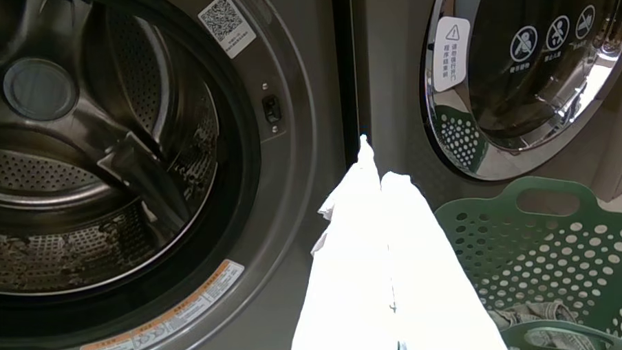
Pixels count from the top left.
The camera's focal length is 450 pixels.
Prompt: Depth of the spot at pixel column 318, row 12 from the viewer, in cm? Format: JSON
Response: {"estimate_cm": 52.3}

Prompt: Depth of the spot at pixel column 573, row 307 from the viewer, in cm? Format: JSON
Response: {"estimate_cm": 84.4}

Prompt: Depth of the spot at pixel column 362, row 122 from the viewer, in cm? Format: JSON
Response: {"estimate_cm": 65.8}

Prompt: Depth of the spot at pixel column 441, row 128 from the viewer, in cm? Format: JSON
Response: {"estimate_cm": 67.5}

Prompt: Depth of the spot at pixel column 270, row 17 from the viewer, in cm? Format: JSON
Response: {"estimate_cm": 50.0}

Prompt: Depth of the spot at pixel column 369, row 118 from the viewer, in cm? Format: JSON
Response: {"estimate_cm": 64.5}

